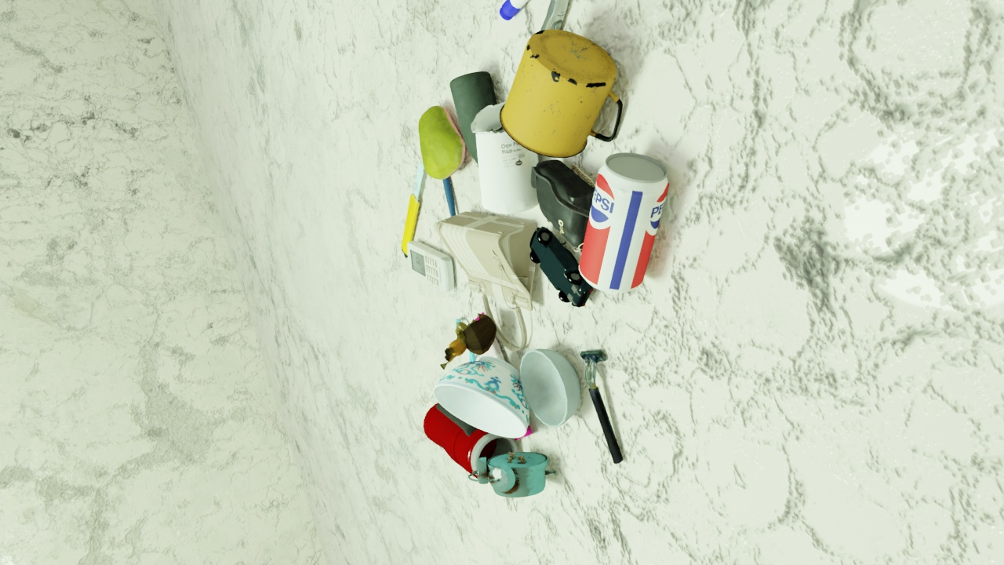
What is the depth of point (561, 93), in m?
0.705
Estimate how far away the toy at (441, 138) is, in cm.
105.4
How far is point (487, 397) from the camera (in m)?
0.992
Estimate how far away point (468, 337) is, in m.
1.006
